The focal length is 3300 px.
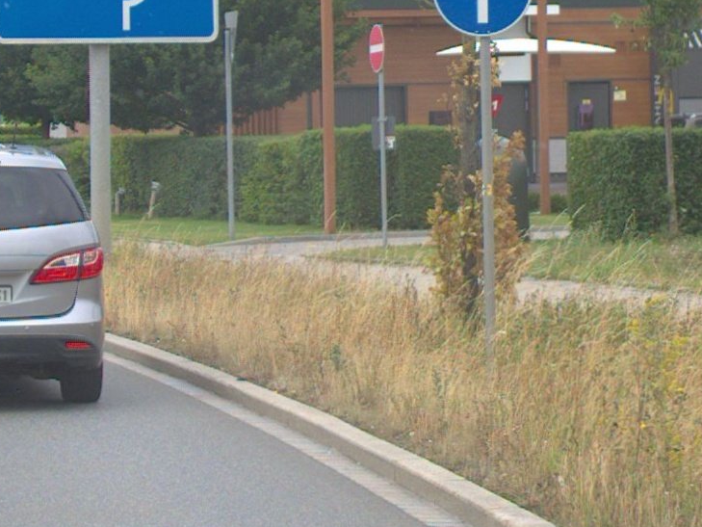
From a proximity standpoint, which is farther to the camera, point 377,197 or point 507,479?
point 377,197

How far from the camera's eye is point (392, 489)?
49.5 ft

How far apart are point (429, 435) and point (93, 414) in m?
3.49

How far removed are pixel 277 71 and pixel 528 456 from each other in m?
42.5

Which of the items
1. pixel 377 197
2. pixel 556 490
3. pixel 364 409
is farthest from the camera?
pixel 377 197

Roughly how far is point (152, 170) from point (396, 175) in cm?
1163

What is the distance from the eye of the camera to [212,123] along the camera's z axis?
5787 cm

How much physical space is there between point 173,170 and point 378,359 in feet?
133

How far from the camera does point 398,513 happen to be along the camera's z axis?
14134mm

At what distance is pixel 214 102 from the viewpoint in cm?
5624

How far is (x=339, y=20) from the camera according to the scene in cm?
5650

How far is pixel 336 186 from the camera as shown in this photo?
52185mm

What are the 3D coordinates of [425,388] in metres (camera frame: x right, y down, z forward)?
(0.39, 0.66, 17.64)

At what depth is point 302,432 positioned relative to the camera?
60.9 feet

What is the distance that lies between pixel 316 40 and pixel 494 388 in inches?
1563

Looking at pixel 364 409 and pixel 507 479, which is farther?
pixel 364 409

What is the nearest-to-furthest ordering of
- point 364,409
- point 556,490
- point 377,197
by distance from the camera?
point 556,490 → point 364,409 → point 377,197

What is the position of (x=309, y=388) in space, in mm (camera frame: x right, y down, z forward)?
(-251, 756, 20051)

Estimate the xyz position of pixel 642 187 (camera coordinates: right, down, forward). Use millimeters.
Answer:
(3630, -948, 41345)

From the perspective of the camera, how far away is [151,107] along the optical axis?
57167 mm

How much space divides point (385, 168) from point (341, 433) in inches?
1257

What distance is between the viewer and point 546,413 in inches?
625
